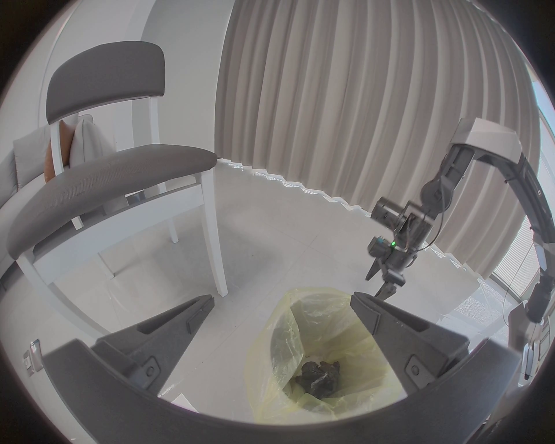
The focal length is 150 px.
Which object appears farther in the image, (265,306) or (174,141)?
(174,141)

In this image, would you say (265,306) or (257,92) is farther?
(257,92)

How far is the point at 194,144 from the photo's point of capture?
62.56 inches

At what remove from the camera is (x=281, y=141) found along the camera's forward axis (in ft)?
4.500

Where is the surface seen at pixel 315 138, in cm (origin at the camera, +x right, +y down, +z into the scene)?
(32.2, -72.6, 115.7)

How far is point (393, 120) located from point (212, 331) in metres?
1.539

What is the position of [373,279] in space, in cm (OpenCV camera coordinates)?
(45.6, 26.7, 60.9)

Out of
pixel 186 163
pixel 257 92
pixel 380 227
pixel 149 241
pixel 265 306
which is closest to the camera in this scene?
pixel 186 163

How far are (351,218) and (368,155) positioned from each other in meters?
0.497

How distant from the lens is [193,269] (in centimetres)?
52.5

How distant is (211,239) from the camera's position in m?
0.322

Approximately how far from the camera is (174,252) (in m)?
0.572

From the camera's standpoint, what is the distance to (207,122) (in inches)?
62.37

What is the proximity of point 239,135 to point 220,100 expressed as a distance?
59.5 cm

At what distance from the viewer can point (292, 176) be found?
4.720ft

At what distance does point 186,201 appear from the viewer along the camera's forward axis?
0.237 metres

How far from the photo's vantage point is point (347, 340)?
0.254 m

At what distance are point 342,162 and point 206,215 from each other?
117.6cm

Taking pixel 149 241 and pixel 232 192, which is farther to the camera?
pixel 232 192

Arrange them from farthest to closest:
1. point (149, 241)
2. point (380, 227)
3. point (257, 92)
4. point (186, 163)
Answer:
point (257, 92) → point (380, 227) → point (149, 241) → point (186, 163)

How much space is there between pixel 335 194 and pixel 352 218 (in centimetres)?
30.7

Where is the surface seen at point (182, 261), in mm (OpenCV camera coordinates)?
(-395, 159, 545)

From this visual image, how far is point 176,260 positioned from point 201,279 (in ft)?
0.514
